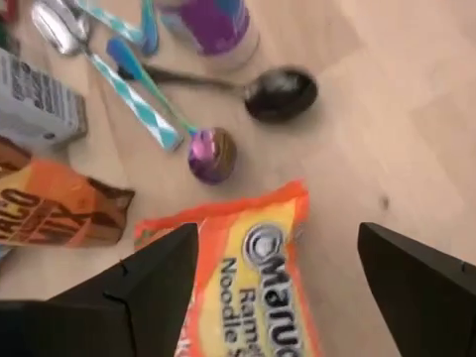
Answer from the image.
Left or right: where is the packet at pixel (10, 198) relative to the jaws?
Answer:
Left, as far as I can tell.
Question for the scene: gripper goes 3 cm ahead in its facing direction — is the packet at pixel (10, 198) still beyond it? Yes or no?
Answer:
yes
